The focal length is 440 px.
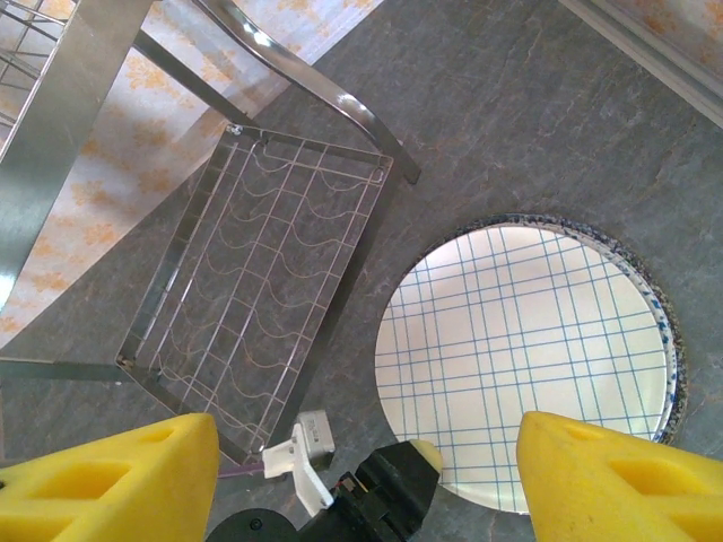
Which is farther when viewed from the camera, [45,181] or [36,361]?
[36,361]

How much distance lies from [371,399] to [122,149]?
508mm

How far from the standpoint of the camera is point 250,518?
10.03 inches

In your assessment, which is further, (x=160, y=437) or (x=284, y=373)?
(x=284, y=373)

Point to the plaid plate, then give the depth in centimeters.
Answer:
(530, 361), 40.6 centimeters

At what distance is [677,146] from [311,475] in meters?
0.44

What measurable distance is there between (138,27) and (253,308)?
0.36 metres

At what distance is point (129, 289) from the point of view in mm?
723

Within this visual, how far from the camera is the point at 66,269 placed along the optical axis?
77.4 centimetres

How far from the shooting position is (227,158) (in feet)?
2.08

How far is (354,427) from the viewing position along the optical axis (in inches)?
19.06

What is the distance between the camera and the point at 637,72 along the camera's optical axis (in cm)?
44.6

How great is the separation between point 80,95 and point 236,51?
0.42 meters

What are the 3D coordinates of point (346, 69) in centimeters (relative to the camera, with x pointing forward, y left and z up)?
(63.0, 2.8, 28.4)

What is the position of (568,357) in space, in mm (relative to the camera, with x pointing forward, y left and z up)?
(393, -182, -81)

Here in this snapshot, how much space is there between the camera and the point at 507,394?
1.340 feet

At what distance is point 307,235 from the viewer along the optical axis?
54.5cm

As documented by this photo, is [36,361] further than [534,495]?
Yes
